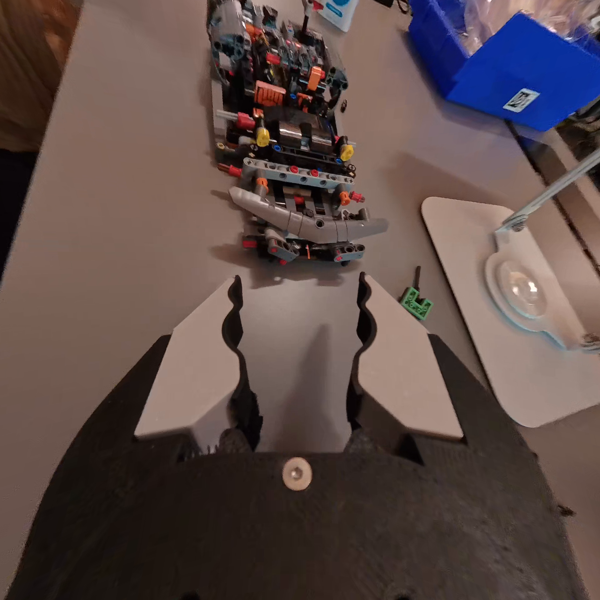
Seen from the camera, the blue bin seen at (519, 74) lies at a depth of 14.2 inches.
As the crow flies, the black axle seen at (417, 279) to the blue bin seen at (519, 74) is 15.8 inches.
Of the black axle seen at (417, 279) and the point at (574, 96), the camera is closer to the black axle seen at (417, 279).
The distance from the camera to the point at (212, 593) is 1.4 inches.
